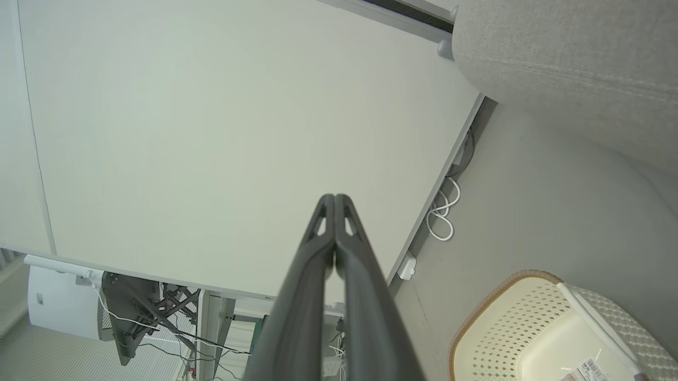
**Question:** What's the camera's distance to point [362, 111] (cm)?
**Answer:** 70.2 centimeters

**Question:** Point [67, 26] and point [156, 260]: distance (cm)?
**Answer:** 70.8 centimeters

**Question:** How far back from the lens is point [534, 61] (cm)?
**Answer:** 22.5 centimeters

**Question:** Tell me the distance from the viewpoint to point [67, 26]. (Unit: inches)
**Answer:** 22.1 inches

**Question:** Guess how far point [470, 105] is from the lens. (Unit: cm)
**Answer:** 71.4 centimeters

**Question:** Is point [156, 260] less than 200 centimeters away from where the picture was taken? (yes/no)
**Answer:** Yes

